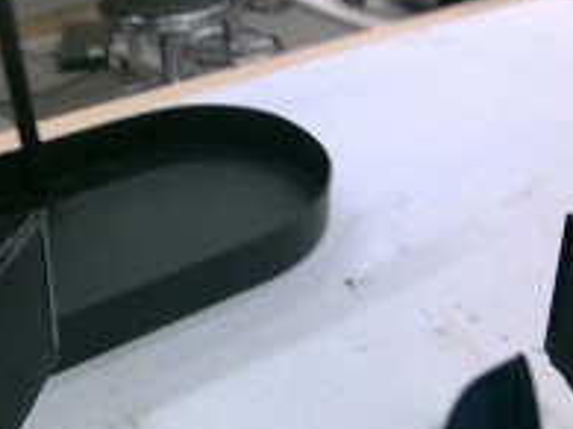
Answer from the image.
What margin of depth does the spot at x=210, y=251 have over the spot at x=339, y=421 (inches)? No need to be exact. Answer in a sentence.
The range offset of the spot at x=210, y=251 beyond the spot at x=339, y=421 is 3in.
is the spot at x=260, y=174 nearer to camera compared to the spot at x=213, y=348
no
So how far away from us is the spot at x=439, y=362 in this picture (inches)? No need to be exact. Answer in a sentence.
The distance from the camera to the spot at x=439, y=362 is 11in.
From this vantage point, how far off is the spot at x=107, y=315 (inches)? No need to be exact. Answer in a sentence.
Looking through the camera, the spot at x=107, y=315 is about 11in away.
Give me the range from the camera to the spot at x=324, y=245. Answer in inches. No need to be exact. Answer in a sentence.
Relative to the camera, the spot at x=324, y=245 sits at a depth of 14in.
